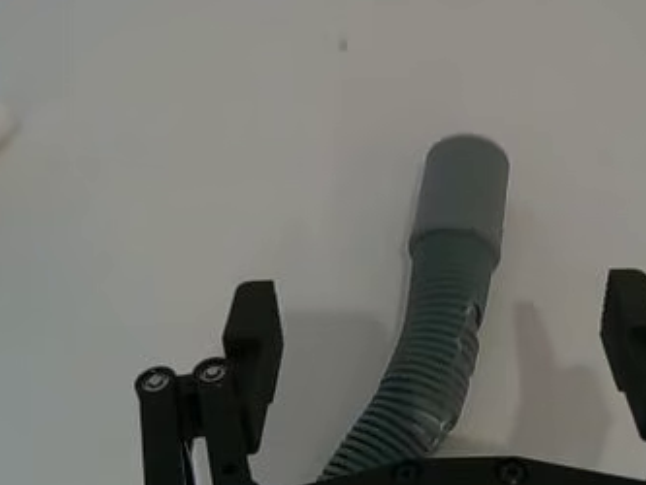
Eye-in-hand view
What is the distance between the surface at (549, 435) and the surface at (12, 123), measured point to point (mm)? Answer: Just about 244 mm.
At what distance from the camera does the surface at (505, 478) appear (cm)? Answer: Around 11.3 cm.
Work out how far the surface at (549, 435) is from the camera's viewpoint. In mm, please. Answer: I'd say 204 mm.
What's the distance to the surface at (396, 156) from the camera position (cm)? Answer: Maybe 28.6 cm.
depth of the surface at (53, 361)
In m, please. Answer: Somewhere near 0.255 m.
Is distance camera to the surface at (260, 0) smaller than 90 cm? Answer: yes
